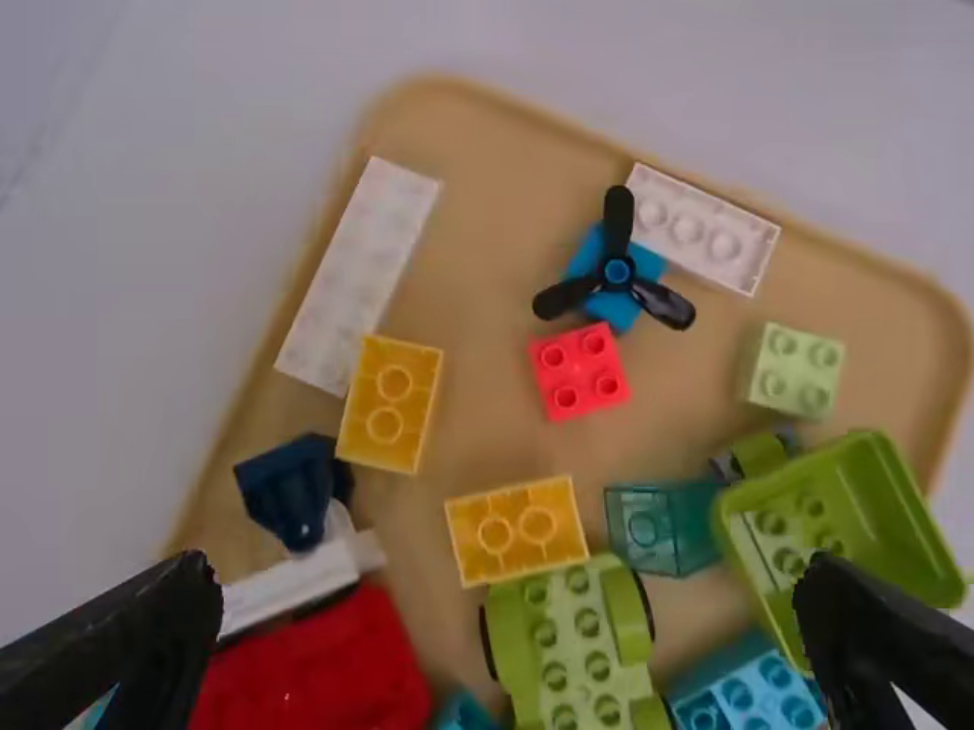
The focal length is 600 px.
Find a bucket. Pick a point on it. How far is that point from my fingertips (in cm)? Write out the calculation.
Where the fingertips would meet: at (503, 586), depth ≈ 9.5 cm
Bucket: at (853, 510), depth ≈ 21.8 cm
Ahead = object depth - fingertip depth = 21.8 - 9.5 = 12.3 cm
Right of the fingertips ≈ 13.0 cm
Down from the fingertips ≈ 1.7 cm
Distance = √(ahead² + right² + down²) = √(12.3² + 13.0² + 1.7²) = 18.0 cm
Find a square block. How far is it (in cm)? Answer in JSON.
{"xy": [580, 371], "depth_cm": 22.7}
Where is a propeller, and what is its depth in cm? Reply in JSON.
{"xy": [618, 272], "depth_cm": 22.4}
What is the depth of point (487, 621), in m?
0.22
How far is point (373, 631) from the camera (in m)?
0.22
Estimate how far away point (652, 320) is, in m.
0.25
